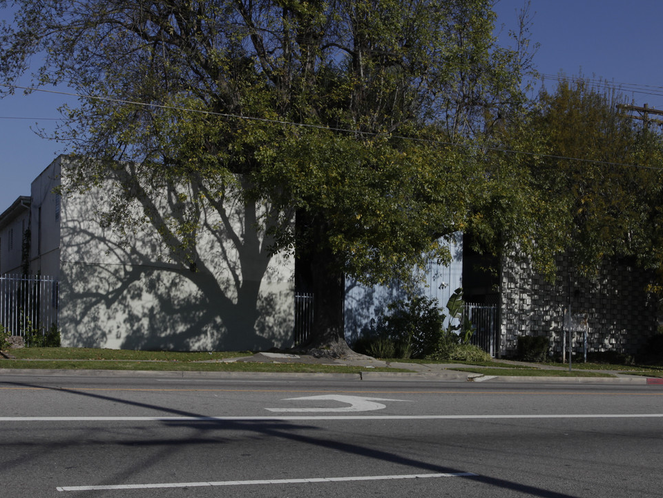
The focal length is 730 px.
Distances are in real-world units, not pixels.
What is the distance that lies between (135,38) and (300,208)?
22.2 feet

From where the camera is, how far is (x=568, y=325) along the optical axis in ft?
70.5

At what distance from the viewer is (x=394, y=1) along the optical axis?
1988cm

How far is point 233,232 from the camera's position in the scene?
2428 centimetres

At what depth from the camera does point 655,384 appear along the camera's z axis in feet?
65.8

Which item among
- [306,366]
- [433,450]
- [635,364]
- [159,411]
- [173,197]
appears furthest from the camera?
[635,364]

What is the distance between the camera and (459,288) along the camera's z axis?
25729 millimetres

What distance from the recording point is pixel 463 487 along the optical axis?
6066mm

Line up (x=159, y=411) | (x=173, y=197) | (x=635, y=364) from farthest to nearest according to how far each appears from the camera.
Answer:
(x=635, y=364)
(x=173, y=197)
(x=159, y=411)

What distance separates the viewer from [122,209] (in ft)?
71.7

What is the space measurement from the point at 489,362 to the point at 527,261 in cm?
479

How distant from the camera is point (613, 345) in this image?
28.9 metres

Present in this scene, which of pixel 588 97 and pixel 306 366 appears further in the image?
pixel 588 97

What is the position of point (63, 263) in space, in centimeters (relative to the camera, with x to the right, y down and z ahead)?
(-811, 43, 2246)

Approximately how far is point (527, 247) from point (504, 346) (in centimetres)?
745

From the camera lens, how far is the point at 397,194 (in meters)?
18.5

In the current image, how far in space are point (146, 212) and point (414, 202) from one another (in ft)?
26.4

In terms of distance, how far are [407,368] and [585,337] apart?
1047 centimetres

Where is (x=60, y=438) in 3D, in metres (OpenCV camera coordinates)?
(-2.71, 1.89, 7.42)

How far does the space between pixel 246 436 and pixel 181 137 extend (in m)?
12.4

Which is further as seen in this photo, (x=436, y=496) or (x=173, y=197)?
(x=173, y=197)

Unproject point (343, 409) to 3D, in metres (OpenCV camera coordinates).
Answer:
(0.17, 2.26, 10.26)

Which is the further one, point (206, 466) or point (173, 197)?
point (173, 197)
